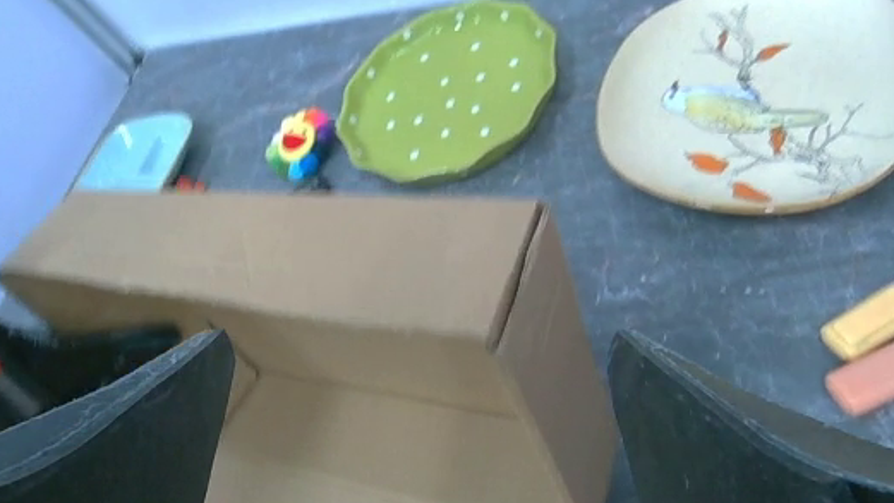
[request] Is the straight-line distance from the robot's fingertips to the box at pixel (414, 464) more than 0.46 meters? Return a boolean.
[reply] false
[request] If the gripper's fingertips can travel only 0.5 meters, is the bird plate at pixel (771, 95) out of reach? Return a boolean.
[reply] false
